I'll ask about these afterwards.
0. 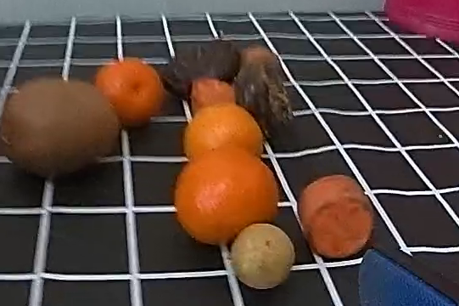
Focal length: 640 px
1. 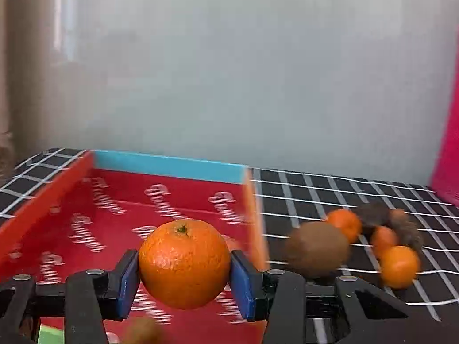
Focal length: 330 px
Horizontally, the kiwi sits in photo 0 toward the left.
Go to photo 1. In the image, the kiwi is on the right.
